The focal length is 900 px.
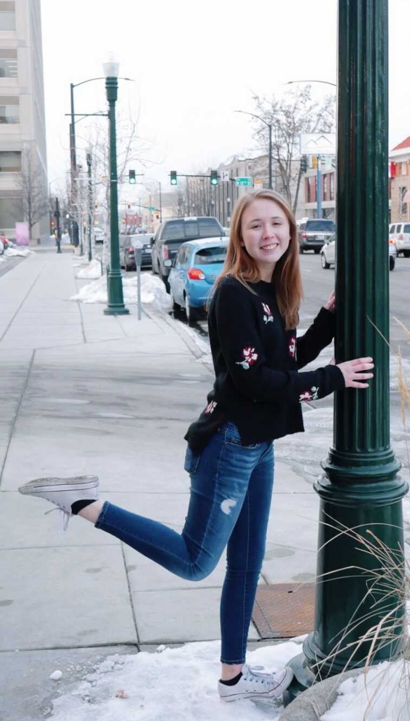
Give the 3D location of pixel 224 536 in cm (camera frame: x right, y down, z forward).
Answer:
(6, 58, 299)

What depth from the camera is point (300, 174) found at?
59.3m

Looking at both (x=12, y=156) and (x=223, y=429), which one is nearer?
(x=223, y=429)

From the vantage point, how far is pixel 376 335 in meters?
2.83

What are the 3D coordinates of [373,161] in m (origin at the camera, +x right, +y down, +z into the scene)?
(0.53, -0.62, 2.80)

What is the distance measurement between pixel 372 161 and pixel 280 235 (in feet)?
1.23

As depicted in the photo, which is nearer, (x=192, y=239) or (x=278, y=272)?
(x=278, y=272)

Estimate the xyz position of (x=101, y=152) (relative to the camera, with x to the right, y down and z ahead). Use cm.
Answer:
(-391, -789, 3410)

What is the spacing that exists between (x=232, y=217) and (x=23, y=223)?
7176cm

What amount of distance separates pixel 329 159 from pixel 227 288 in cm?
6097

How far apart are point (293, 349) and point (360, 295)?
0.30 meters

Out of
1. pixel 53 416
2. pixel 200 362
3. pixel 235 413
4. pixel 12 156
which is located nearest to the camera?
pixel 235 413

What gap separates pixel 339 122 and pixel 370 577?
144 cm

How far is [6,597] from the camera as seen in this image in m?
4.14

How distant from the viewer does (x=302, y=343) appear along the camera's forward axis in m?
3.17

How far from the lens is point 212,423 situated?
9.58 feet

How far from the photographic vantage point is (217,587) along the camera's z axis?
4308mm

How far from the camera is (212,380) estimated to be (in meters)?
10.6

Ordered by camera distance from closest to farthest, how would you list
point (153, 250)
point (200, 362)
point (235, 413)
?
point (235, 413), point (200, 362), point (153, 250)

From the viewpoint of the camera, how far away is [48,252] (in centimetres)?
6183

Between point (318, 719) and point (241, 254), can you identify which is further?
point (241, 254)

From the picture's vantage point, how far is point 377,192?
2.81 metres

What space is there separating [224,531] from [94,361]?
8.87 m
